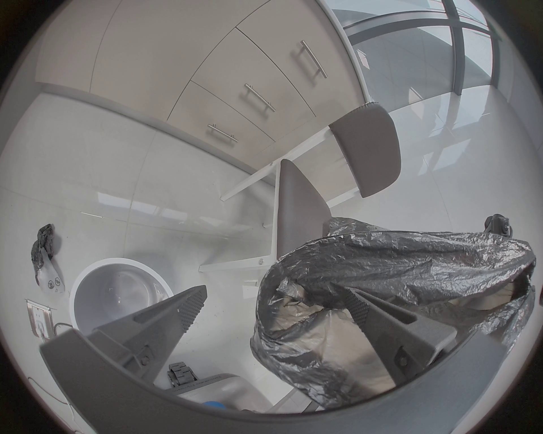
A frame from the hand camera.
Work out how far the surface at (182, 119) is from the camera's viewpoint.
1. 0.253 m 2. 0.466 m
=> 2
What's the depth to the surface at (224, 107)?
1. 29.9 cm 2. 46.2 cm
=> 2
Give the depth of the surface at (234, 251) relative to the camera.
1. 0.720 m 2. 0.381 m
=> 1
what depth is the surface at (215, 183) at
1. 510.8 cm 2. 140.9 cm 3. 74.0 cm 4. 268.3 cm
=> 3
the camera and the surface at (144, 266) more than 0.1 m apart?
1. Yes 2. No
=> 1
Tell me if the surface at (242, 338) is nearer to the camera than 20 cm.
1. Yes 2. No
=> 2
